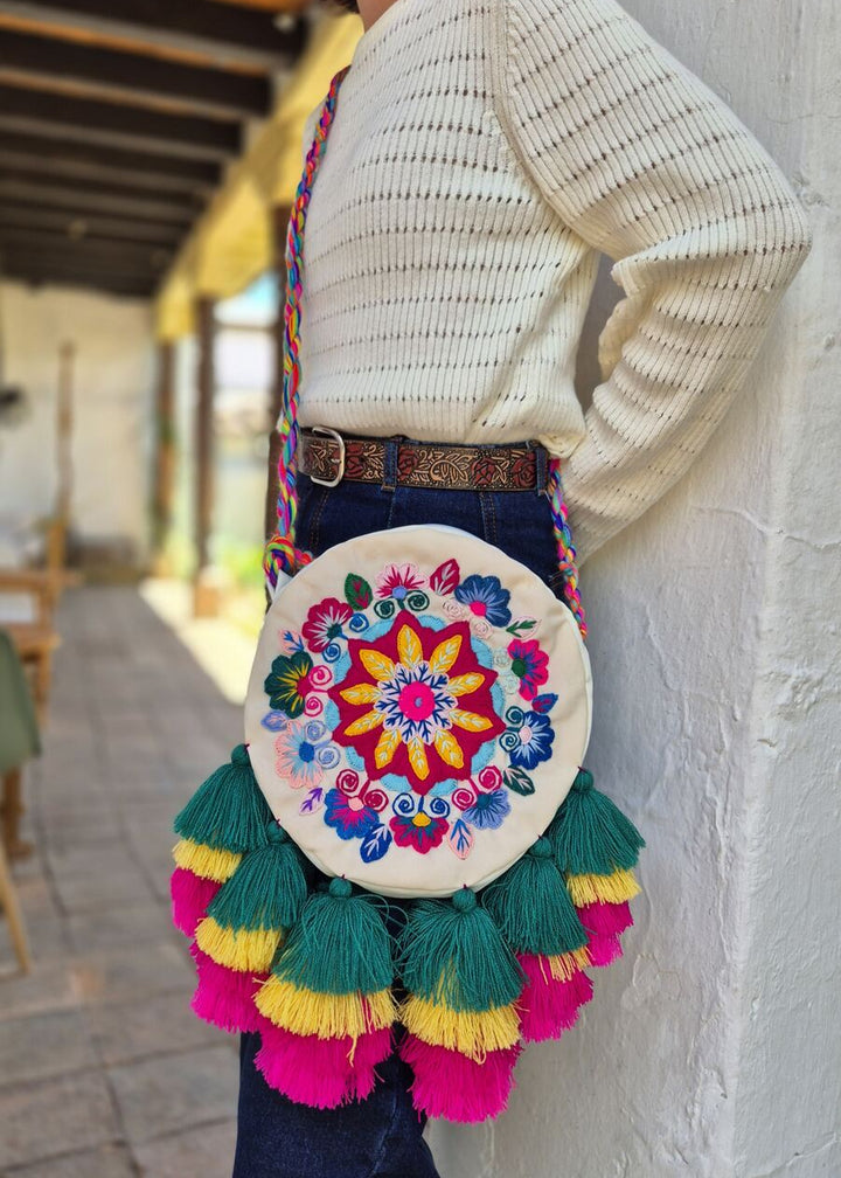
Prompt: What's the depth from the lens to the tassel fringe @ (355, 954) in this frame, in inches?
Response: 45.4 in

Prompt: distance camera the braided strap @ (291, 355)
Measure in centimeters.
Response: 135.1 cm

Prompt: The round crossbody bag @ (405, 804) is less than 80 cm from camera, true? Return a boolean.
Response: False

